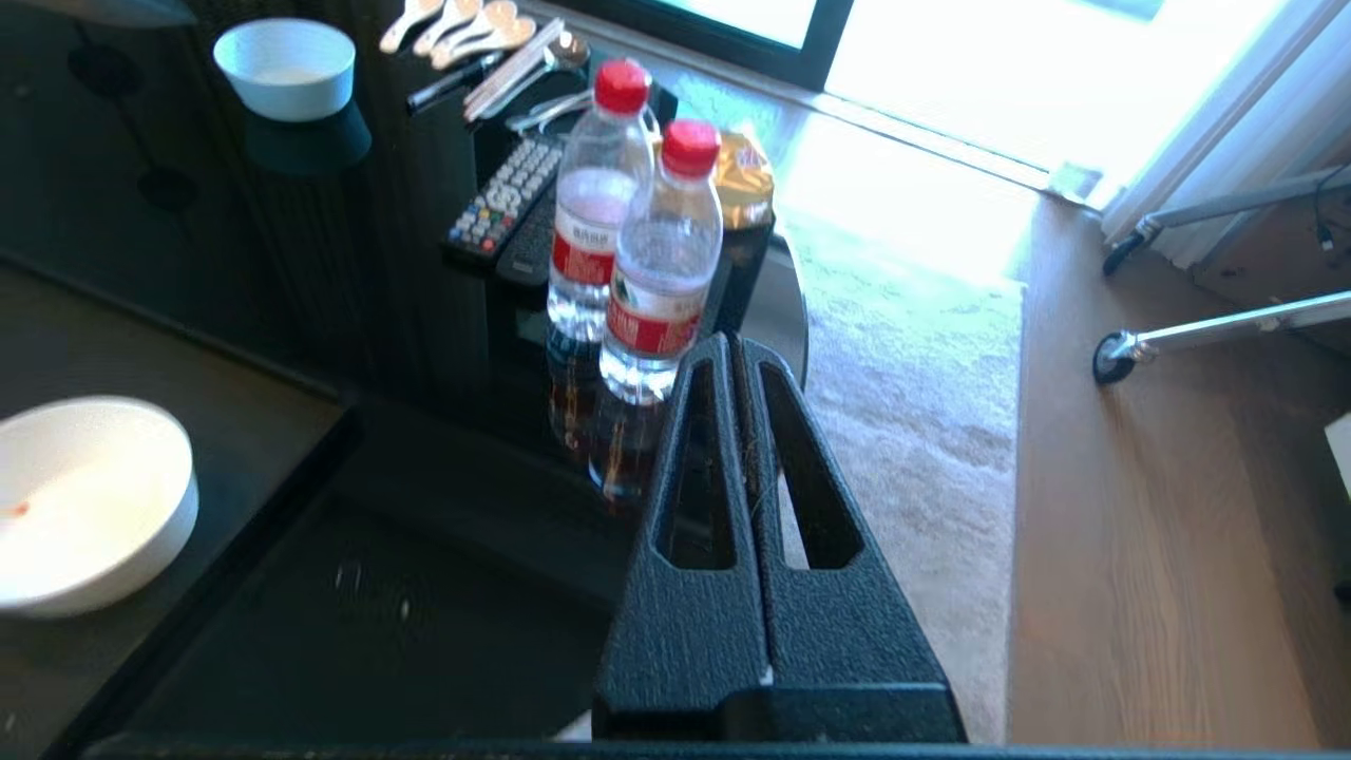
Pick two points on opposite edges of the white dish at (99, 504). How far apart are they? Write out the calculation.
Real size: about 12.1 cm
Edges: (99, 397), (99, 607)
Apparent size = 607 - 397 = 210 px
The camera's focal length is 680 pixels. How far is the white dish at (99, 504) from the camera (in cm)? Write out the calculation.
Distance from the camera = focal length * real size / apparent size = 680 * 12.1 / 210 = 39.2 cm
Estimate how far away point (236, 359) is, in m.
0.473
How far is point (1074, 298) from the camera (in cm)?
145.5
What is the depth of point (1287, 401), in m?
1.349
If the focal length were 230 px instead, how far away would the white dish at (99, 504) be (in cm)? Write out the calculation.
Distance from the camera = focal length * real size / apparent size = 230 * 12.1 / 210 = 13.3 cm
